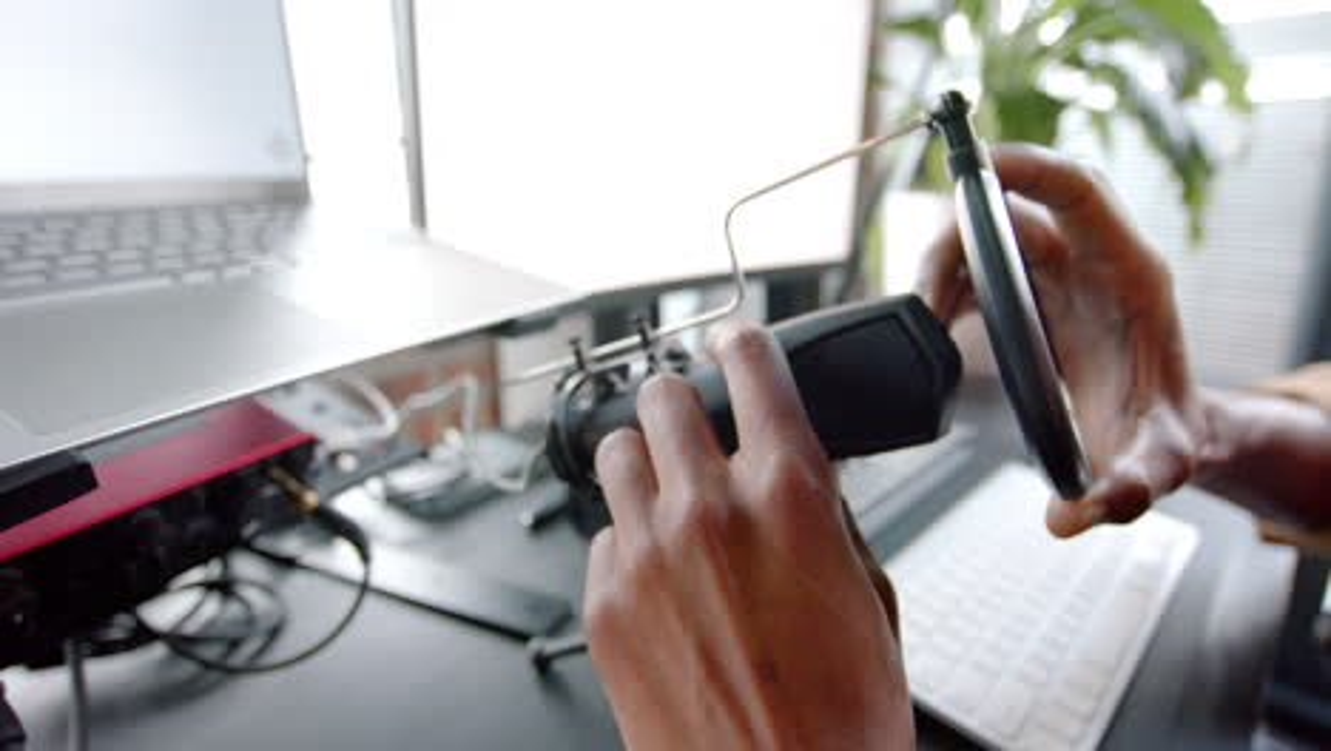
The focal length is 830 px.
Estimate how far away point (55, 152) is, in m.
0.269
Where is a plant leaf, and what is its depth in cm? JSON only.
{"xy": [1167, 140], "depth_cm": 54.3}
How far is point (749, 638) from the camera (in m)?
0.199
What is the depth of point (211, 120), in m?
0.301
